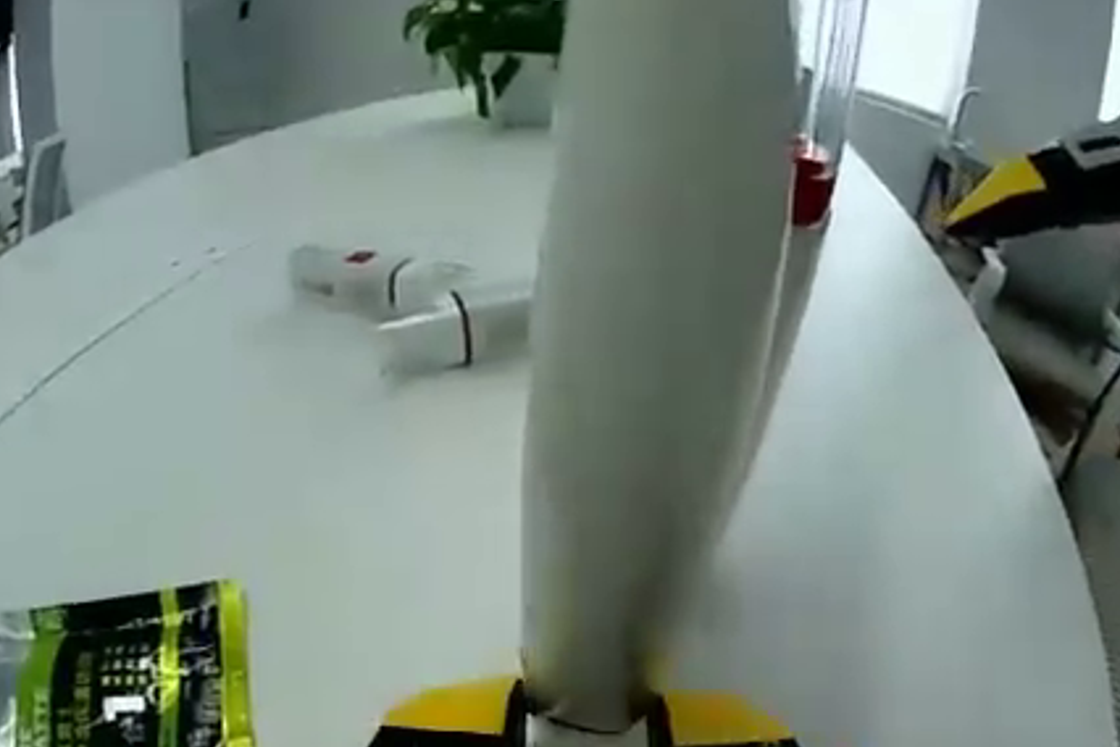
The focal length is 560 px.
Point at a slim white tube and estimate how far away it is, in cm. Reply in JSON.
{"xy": [674, 127], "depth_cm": 4.1}
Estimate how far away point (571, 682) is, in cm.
9.2
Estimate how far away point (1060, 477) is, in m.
0.233
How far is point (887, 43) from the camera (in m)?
1.538
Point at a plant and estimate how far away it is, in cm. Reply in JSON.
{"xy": [511, 14], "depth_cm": 64.3}
